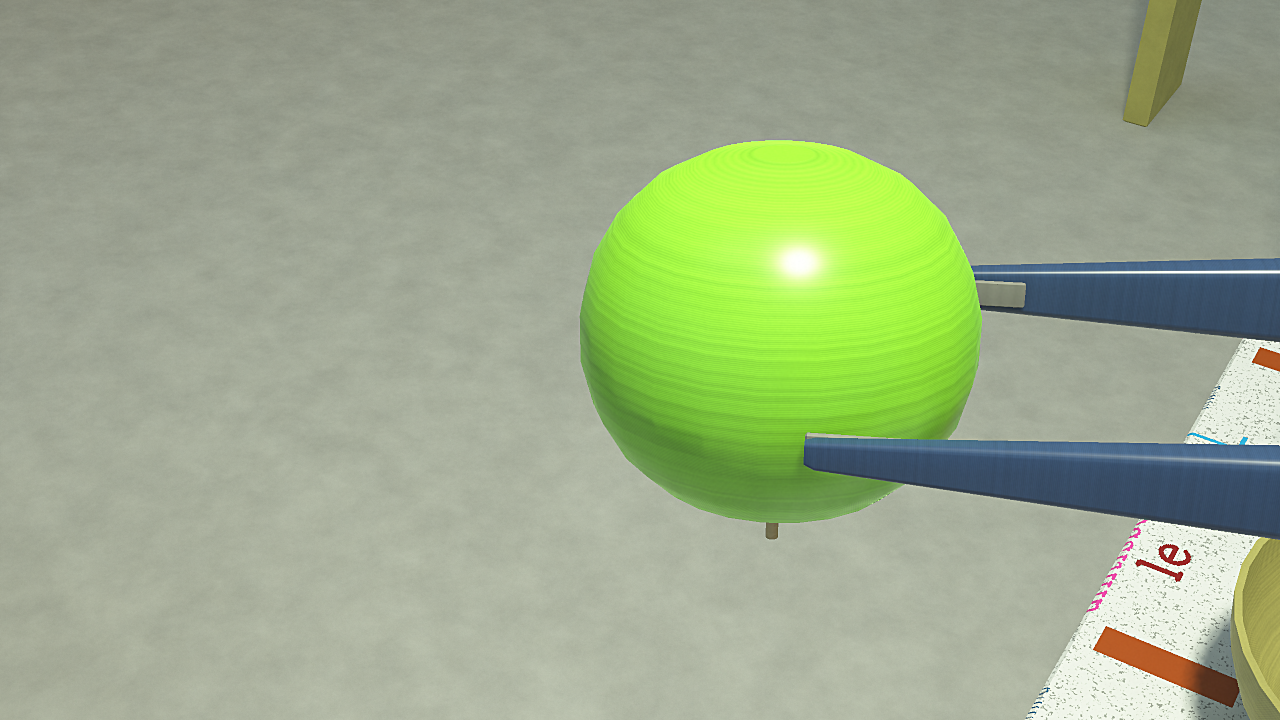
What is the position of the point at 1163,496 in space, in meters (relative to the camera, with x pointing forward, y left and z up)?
(0.268, -0.084, -0.022)

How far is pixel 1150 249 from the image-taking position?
2.528 m

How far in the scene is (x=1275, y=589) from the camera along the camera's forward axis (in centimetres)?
67.3

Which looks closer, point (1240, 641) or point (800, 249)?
point (800, 249)

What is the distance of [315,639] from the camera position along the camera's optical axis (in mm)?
1810

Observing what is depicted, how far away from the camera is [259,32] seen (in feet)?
10.007

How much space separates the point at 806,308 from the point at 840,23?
2.974 metres

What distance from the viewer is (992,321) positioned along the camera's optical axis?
235.5 centimetres

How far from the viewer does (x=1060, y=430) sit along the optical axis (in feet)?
7.068

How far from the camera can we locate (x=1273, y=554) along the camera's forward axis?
0.667 metres

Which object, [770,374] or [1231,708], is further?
[1231,708]

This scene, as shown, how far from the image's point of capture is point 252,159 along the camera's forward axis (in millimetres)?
2666

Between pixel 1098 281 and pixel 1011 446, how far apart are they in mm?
84

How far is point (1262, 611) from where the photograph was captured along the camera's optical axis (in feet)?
2.189

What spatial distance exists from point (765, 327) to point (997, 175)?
250.3 centimetres

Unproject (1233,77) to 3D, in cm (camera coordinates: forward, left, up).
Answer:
(302.5, -108.2, 51.5)

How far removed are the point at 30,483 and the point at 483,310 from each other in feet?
2.137

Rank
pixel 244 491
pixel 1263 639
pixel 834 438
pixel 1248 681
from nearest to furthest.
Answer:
1. pixel 834 438
2. pixel 1248 681
3. pixel 1263 639
4. pixel 244 491

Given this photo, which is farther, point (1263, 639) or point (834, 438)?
point (1263, 639)

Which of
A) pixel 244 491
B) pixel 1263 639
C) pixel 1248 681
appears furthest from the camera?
pixel 244 491

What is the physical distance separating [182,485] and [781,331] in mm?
1833

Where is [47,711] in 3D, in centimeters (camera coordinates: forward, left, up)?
(171.5, 61.2, -36.3)

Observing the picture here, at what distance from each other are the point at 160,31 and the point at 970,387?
2956 millimetres
